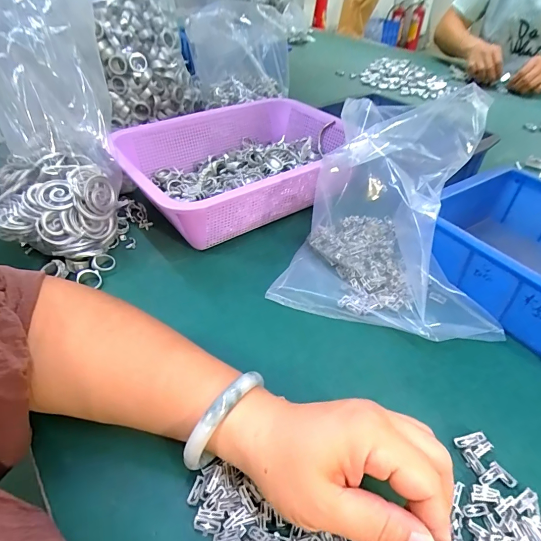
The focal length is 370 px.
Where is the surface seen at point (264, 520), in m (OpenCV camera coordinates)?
(-0.004, 0.151, 0.222)

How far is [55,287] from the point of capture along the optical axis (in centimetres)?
26.4

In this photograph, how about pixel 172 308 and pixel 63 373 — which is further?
pixel 172 308

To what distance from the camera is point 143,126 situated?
18.58 inches

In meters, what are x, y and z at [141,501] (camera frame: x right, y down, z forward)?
(-0.082, 0.147, 0.233)

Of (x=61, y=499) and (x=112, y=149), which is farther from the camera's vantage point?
(x=112, y=149)

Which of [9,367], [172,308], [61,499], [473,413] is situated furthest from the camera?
[172,308]

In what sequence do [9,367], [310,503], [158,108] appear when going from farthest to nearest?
[158,108], [9,367], [310,503]

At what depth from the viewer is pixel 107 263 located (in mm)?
390

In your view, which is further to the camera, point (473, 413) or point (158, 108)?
point (158, 108)

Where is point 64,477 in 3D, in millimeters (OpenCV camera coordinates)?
(-137, 137, 243)

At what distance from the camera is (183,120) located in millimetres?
502

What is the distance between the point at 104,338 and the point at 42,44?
26.0 centimetres

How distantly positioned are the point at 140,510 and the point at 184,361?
9.6 cm

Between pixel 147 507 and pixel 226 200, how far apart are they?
25.7 cm

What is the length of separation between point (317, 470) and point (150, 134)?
0.445 metres

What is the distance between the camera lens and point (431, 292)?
372mm

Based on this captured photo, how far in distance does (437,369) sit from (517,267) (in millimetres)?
106

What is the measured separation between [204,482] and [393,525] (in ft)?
0.404

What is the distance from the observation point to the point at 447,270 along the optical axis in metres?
0.358

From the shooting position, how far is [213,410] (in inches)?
8.22

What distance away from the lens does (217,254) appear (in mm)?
418

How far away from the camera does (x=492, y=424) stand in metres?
0.275
